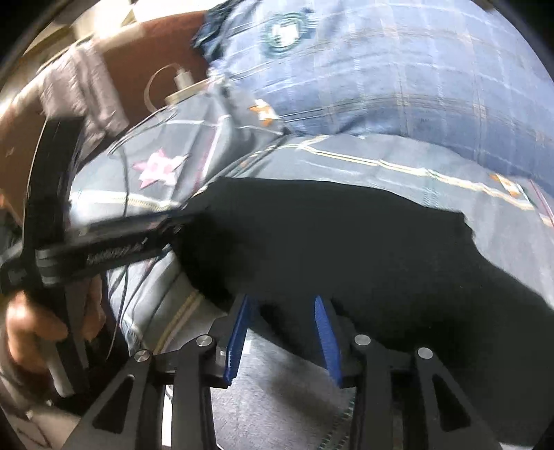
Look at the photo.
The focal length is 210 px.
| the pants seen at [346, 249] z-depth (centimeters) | 14.3 |
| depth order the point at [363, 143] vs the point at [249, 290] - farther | point at [363, 143] |
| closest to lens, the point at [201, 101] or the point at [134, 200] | point at [134, 200] |
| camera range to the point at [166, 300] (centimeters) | 20.0 |
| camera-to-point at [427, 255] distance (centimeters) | 11.6 |
